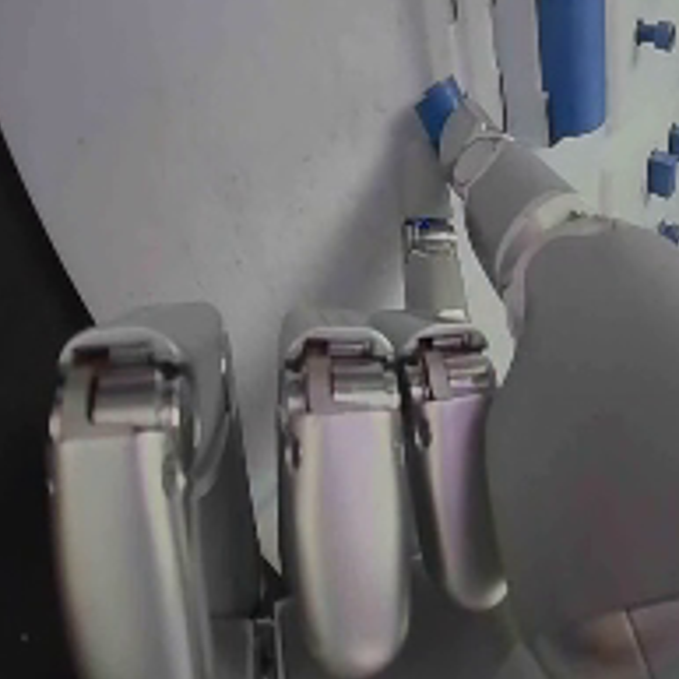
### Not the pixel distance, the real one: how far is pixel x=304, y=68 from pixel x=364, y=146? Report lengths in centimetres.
About 3.0 cm.

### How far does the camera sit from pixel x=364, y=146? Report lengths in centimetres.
I'd say 14.8 cm.

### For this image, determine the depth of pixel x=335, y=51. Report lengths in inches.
Depth: 5.2 in.

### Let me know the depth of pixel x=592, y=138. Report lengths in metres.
The depth is 0.216 m.

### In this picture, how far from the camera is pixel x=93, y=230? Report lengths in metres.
It's about 0.115 m away.

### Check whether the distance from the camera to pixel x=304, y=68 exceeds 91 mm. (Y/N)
Y

